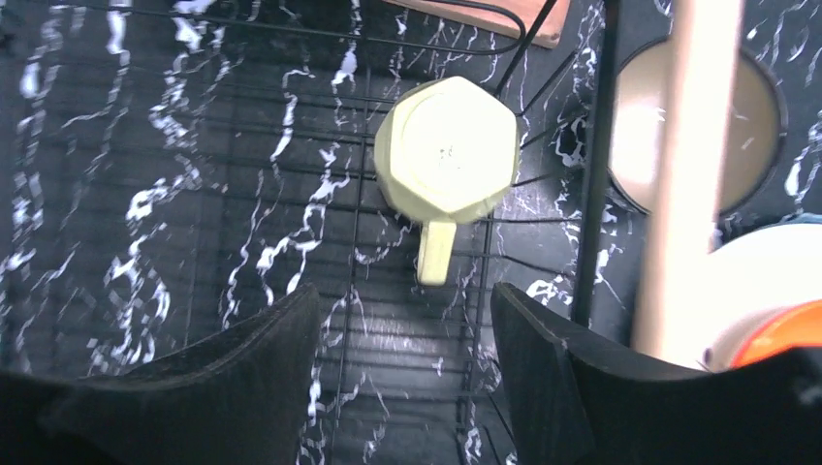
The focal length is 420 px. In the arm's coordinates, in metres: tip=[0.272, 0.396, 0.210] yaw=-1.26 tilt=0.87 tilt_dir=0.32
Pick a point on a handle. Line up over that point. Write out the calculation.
Handle: at (437, 236)
Going straight down, the gripper lands at: (408, 259)
Error right in the picture ≈ 0.016 m
Error up in the picture ≈ 0.018 m
Picture right, in the arm's axes = (cos(yaw), sin(yaw)) = (cos(-1.26), sin(-1.26)) = (0.306, -0.952)
Picture up, in the arm's axes = (-sin(yaw), cos(yaw)) = (0.952, 0.306)
Move = error right × picture right + error up × picture up = 0.016 × (0.306, -0.952) + 0.018 × (0.952, 0.306) = (0.022, -0.010) m
Goal = tip + move = (0.272, 0.396) + (0.022, -0.010) = (0.294, 0.386) m
Distance to move = √(0.022² + (-0.010)²) = 0.024 m
Lined up to begin with (within 0.02 m)? 0.024 ≥ 0.02, so no
